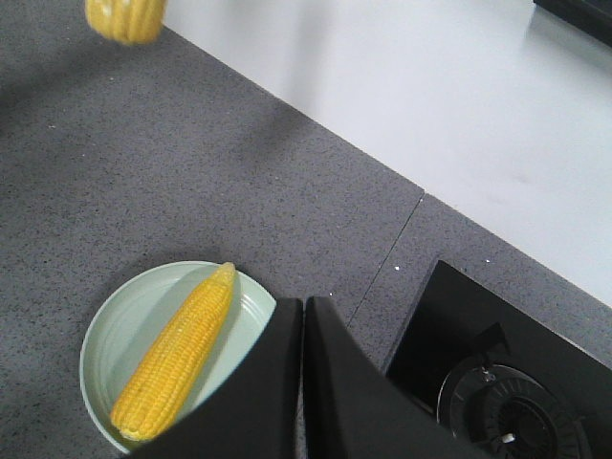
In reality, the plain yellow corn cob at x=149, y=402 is 1.8 inches wide.
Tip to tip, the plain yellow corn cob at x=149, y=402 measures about 7.0 inches.
